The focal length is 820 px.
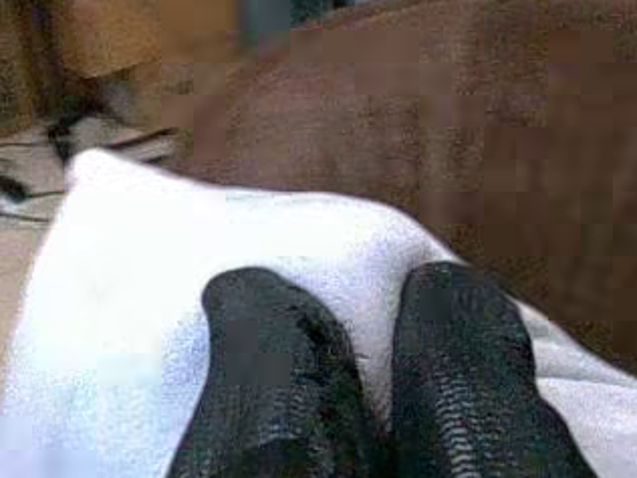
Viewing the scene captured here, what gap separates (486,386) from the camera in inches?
2.80

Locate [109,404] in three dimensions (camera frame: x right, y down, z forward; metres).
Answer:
(-0.028, 0.022, 0.109)

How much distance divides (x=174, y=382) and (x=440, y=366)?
0.040 m

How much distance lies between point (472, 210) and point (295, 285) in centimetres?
75.7

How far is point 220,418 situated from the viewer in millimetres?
69

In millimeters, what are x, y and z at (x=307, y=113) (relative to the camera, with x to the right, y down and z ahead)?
(-12, -129, 848)

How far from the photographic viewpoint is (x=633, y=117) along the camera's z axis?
720mm

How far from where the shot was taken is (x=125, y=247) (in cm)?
12.9

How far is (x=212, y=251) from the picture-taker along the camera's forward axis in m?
0.112

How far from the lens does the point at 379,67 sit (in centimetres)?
84.7

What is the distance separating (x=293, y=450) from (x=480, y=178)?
776 millimetres

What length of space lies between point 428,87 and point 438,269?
0.765 meters

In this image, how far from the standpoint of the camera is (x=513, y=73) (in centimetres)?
79.9

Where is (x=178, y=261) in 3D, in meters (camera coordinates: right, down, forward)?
(-0.020, 0.003, 0.116)

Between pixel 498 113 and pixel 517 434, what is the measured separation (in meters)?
0.768

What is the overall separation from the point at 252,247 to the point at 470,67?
2.482ft

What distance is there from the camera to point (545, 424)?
6.8 cm

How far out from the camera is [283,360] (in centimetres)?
7.4
